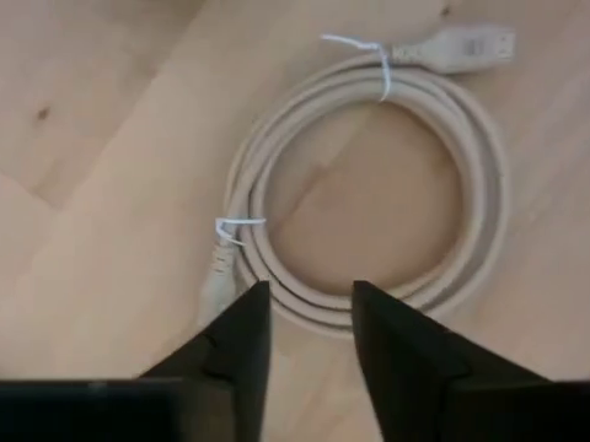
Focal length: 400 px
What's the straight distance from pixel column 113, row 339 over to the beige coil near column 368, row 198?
154 millimetres.
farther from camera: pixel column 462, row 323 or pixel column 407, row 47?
Pixel column 462, row 323.
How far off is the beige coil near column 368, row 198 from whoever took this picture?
204 millimetres.
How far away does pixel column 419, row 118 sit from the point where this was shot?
199 millimetres.
